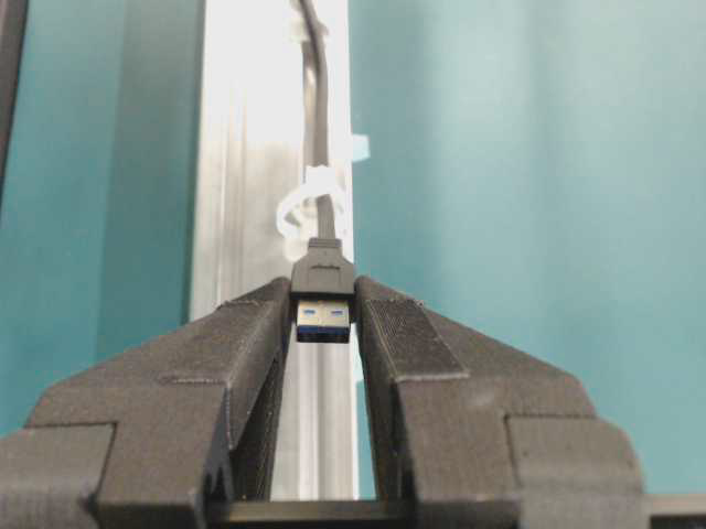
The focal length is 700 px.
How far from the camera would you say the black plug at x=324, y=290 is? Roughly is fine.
16 centimeters
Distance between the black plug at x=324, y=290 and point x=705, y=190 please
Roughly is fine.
21 centimeters
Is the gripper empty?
No, it's holding a connector.
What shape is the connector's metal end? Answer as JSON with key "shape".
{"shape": "rectangular"}
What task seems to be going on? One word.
Plugging
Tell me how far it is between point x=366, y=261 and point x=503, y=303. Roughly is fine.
6 centimeters
